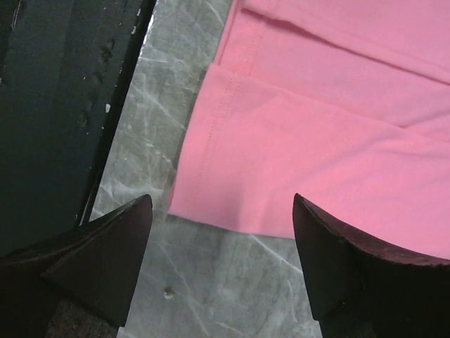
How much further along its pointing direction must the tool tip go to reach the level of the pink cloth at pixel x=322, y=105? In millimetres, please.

Approximately 91 millimetres.

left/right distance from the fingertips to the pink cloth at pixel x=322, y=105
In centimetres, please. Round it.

Looks like 7 centimetres to the right.

